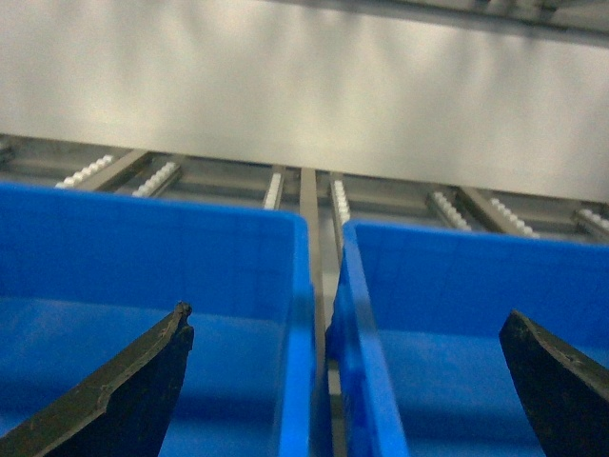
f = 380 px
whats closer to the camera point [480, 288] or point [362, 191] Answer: The closer one is point [480, 288].
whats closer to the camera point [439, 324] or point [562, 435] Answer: The closer one is point [562, 435].
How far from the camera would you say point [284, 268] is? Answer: It's 46.2 centimetres away.
